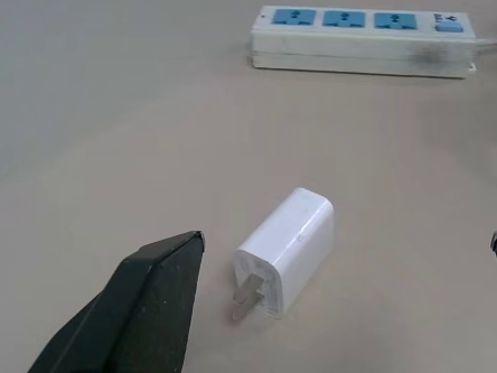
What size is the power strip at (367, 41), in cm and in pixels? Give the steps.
Physical size ≈ 17.0 cm
Endpoints: (252, 37), (474, 45)
Size in the image = √((474 - 252)² + (45 - 37)²) = 222 px
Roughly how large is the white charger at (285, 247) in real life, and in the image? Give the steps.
Physical size ≈ 6.6 cm
Endpoints: (233, 318), (323, 196)
Size in the image = √((323 - 233)² + (318 - 196)²) = 152 px
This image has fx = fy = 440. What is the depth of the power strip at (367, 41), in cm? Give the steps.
Distance = focal length · physical size / size in the image = 440 · 17.0 / 222 = 33.7 cm
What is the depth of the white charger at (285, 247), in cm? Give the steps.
Distance = focal length · physical size / size in the image = 440 · 6.6 / 152 = 19.1 cm
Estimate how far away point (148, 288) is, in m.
0.07
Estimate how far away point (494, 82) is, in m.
0.34
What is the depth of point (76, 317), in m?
0.07
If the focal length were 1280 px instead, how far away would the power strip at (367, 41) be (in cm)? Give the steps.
Distance = focal length · physical size / size in the image = 1280 · 17.0 / 222 = 98.0 cm
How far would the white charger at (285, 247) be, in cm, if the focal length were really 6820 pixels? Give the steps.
Distance = focal length · physical size / size in the image = 6820 · 6.6 / 152 = 296.1 cm
